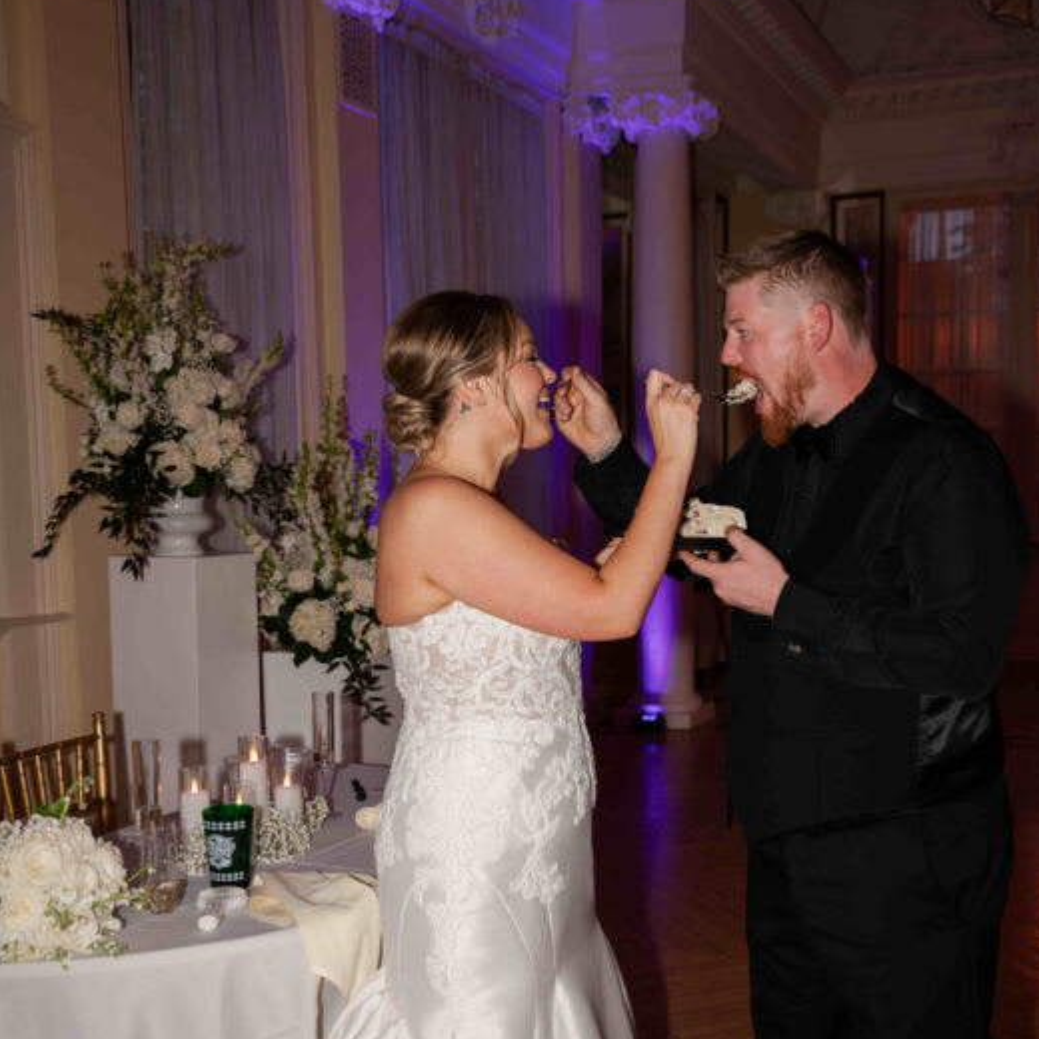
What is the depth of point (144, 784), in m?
2.541
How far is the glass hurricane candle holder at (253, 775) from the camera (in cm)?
259.6
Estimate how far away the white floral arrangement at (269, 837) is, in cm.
257.2
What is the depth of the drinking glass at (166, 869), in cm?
230.5
